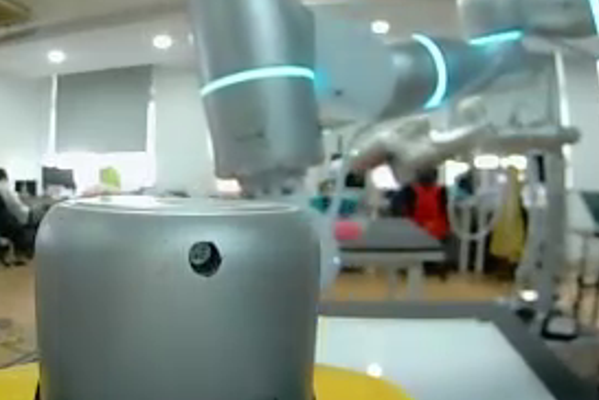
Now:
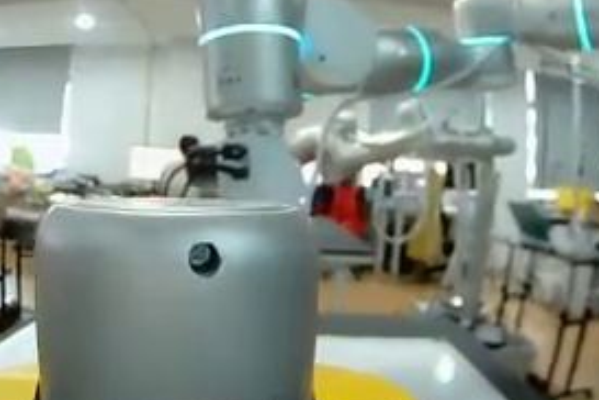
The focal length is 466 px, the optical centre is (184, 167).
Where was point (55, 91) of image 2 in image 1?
[139, 110]
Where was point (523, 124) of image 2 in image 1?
[597, 111]
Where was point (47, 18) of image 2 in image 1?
[124, 41]
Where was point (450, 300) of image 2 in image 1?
[523, 294]
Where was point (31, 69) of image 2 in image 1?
[113, 90]
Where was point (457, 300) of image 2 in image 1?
[530, 294]
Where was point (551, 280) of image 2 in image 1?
out of view
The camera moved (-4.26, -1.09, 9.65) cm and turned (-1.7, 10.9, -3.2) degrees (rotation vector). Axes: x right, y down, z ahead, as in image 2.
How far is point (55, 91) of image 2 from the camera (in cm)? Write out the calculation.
In image 1: (139, 110)
Lens distortion: small
Without the rotation = (139, 110) rotated by (1.7, -10.9, 3.2) degrees = (50, 88)
Parallax in x = 50 − 55 = -5 px, too small to triangulate
Estimated depth ≈ 508.8 cm
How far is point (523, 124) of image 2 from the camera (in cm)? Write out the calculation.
In image 1: (597, 111)
Lens distortion: too large to triangulate
Estimated depth ≈ 444.1 cm
